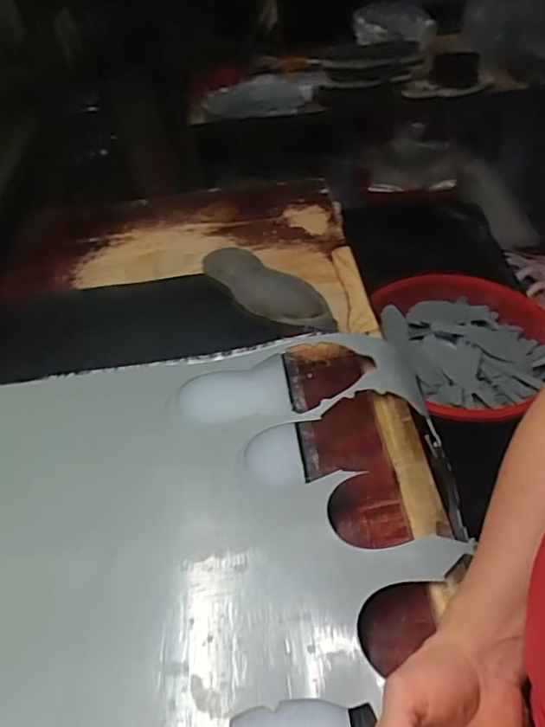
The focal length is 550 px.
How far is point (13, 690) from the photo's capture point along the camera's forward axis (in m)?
0.40

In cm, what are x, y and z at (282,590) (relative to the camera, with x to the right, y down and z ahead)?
(0.8, 17.6, 42.7)

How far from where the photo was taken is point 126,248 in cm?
81.3

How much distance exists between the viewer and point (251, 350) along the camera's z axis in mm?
603

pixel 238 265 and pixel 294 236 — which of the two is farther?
pixel 294 236

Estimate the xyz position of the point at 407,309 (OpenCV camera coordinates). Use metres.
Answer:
(0.288, -0.115, 1.170)

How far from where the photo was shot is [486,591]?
0.35 metres

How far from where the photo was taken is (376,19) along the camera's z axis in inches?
58.81

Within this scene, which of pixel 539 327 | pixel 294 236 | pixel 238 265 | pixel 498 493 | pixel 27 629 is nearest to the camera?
pixel 498 493

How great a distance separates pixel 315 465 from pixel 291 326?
0.18 metres

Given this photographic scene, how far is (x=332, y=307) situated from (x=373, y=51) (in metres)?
0.95

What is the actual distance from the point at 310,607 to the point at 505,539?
15.4 centimetres

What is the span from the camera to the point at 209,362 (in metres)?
0.60

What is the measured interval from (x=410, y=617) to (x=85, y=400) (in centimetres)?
37.2

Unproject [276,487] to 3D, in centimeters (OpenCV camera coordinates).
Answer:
(0.4, 11.2, 49.8)

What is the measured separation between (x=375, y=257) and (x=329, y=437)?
115.5 centimetres

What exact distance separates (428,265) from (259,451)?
1348mm

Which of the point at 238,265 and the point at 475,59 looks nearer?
the point at 238,265

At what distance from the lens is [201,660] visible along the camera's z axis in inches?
15.67

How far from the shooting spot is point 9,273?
79.4 centimetres

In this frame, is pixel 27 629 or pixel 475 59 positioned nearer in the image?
pixel 27 629

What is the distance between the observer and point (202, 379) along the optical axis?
0.59 metres

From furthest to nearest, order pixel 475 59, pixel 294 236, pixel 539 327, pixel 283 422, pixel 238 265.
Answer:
pixel 475 59 → pixel 539 327 → pixel 294 236 → pixel 238 265 → pixel 283 422
